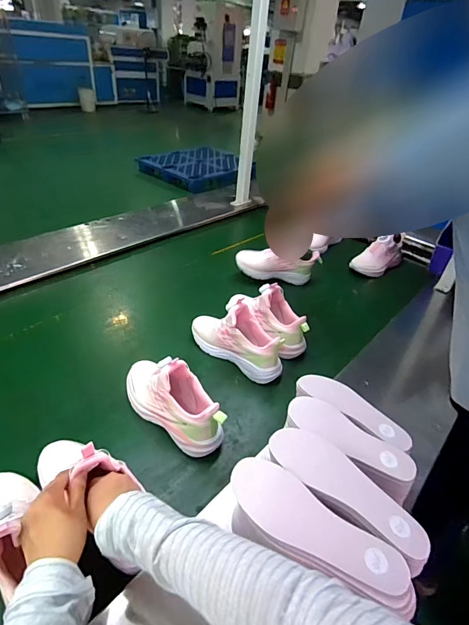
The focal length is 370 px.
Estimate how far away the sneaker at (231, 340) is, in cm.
83.0
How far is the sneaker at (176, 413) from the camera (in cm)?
68.5
